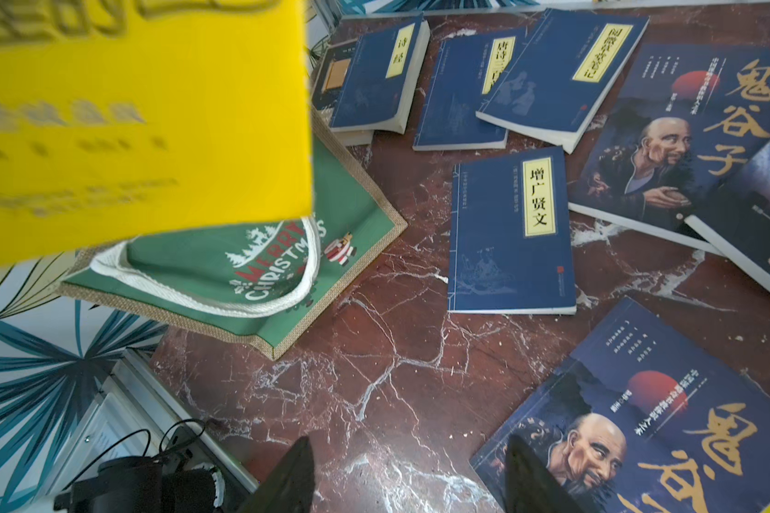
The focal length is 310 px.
Operator: What's the camera's distance to the yellow cartoon book at (140, 112)? In cm, please.
Robot: 8.8
Operator: How far is the white strap at (109, 262) from the end effector fingertips? In cm, please.
Robot: 27.2
Operator: Should the TCP slide left or right to align with the yellow cartoon book at (140, 112)?
Robot: left
Operator: What planar nudge makes the fingers point straight at the dark portrait book at (705, 100)? In cm, please. Use signs: + is right and down.
Robot: (+30.4, -9.3)
Operator: How far should I advance the hand so its fingertips are level with the dark portrait book at (705, 100)? In cm, please.
Robot: 29.8
Operator: vertical offset, wrist-cam image, gripper line to the yellow cartoon book at (140, 112)
In cm, please. Use signs: + is down.
Robot: -8.6
